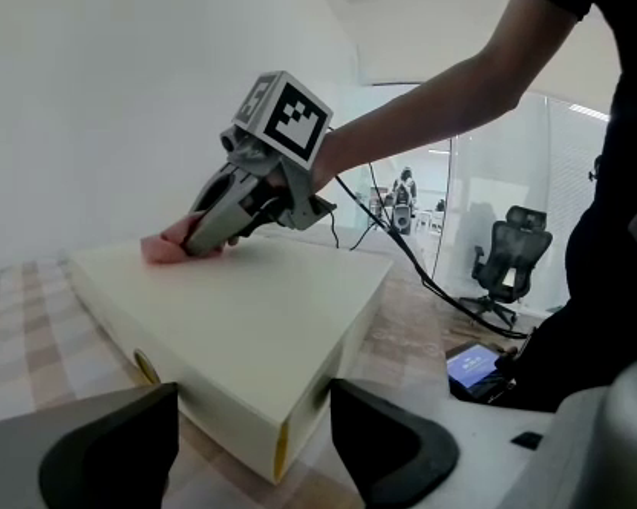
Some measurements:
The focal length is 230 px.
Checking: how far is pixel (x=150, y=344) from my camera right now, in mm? 84 mm
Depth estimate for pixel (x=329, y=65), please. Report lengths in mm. 1383 mm
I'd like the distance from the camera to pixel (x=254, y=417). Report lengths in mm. 63 mm
